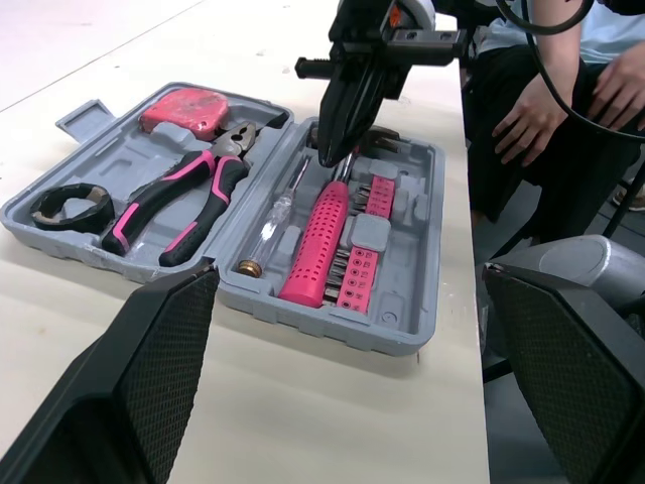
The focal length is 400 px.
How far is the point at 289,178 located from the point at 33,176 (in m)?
0.182

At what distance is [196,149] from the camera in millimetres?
301

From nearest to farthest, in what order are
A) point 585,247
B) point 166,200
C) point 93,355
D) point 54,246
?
point 93,355 < point 54,246 < point 166,200 < point 585,247

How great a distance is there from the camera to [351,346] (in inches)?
8.31

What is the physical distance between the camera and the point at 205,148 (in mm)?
304

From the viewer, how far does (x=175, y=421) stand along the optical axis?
7.5cm

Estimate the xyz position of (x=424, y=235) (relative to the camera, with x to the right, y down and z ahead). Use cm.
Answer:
(7.1, -0.5, 26.0)

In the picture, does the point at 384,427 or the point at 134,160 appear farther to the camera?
the point at 134,160

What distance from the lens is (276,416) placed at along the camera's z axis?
0.601ft

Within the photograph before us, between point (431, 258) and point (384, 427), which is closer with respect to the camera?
point (384, 427)

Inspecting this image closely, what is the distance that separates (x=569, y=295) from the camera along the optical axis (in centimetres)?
7.3

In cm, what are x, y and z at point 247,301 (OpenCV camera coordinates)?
(-3.5, 3.0, 20.6)

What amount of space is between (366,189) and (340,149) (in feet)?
0.179

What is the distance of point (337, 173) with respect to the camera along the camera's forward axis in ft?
0.967

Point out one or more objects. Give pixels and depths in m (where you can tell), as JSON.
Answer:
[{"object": "pink driver handle", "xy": [317, 243], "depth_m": 0.233}, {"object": "clear-handled screwdriver", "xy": [274, 216]}]

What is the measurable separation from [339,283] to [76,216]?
0.519ft

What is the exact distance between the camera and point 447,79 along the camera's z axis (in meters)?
0.538

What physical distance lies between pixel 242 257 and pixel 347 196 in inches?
3.49
